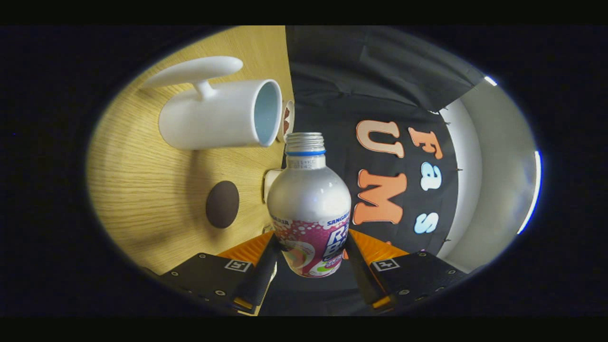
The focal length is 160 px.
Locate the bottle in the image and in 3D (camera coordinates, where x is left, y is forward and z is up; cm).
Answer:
(309, 209), at (-0.1, 9.6, -2.3)

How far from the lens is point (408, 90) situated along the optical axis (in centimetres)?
67.8

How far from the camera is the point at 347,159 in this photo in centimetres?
79.7

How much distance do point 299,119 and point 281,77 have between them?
402 millimetres

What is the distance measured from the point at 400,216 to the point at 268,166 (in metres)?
0.761

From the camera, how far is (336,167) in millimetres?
798

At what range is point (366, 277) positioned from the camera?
0.069 metres

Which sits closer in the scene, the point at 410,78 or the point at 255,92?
the point at 255,92

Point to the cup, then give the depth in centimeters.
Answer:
[221,114], 10.3 centimeters

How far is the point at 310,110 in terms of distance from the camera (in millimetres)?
828

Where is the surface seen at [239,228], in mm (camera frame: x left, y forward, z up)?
(154, 306, -132)

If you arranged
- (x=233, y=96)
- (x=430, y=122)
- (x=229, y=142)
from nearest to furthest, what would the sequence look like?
(x=233, y=96) → (x=229, y=142) → (x=430, y=122)

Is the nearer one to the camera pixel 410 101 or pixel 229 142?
pixel 229 142

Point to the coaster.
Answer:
[222,204]

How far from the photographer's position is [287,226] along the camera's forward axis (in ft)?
0.338

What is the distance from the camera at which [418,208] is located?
2.430 feet

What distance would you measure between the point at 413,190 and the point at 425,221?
0.255 m

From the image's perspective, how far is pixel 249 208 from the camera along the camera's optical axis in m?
0.353

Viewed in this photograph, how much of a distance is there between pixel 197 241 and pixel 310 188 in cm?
20.6

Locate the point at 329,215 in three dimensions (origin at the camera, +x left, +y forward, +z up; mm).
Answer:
(-14, 99, -29)
